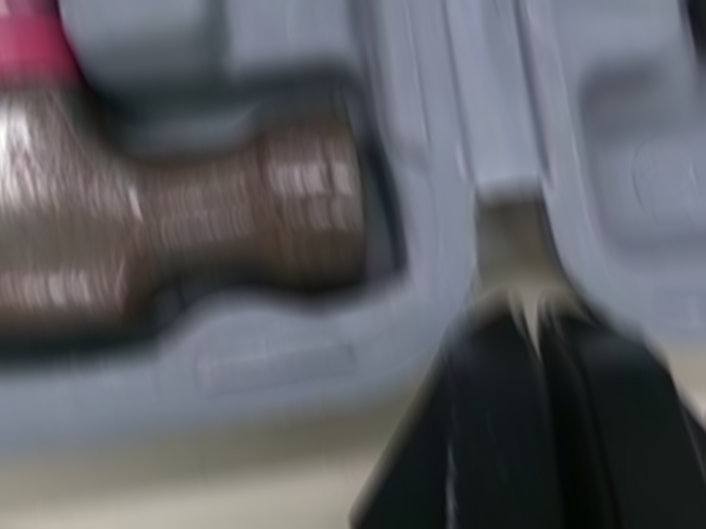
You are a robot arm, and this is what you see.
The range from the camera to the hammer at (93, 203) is 10 centimeters.
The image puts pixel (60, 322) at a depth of 10 centimeters.
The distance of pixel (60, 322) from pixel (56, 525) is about 4 centimeters.
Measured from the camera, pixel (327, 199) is 9 centimeters away.
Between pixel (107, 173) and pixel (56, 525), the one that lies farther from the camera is pixel (56, 525).
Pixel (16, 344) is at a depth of 10 centimeters.
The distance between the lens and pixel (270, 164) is 9 centimeters.
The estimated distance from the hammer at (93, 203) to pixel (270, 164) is 2 centimeters.
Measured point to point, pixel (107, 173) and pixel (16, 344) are 2 centimeters apart.
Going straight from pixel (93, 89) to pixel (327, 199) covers 3 centimeters.
